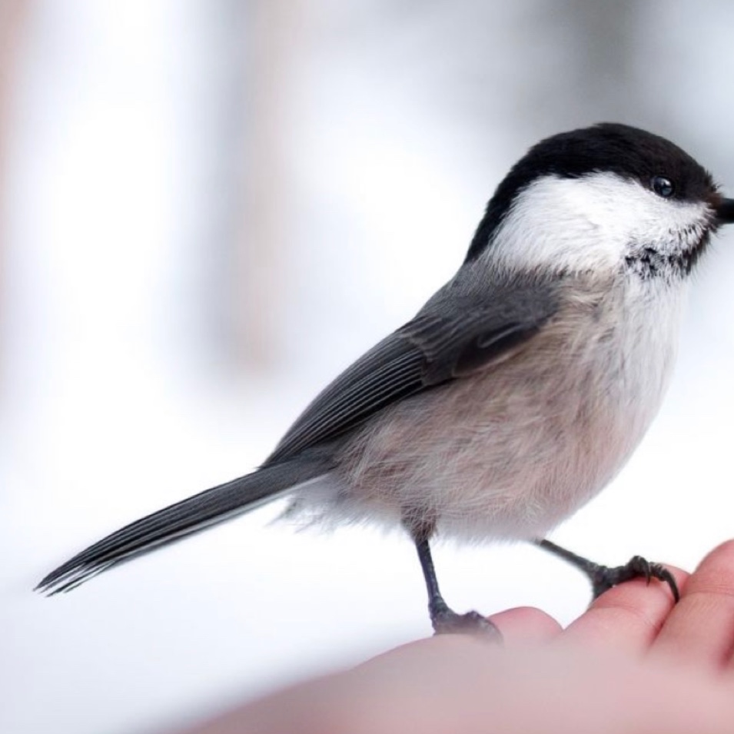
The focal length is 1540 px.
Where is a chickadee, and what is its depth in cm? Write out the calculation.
Pixel: (496, 372)
Edge pixels: (38, 588), (718, 189)
Span in pixels = √((718 − 38)² + (588 − 189)²) = 788 px
Real span ≈ 11.2 cm
Depth = focal length × real span ÷ span in pixels = 1540 × 11.2 ÷ 788 = 21.9 cm
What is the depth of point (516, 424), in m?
0.21
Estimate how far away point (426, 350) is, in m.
0.22
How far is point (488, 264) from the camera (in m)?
0.23
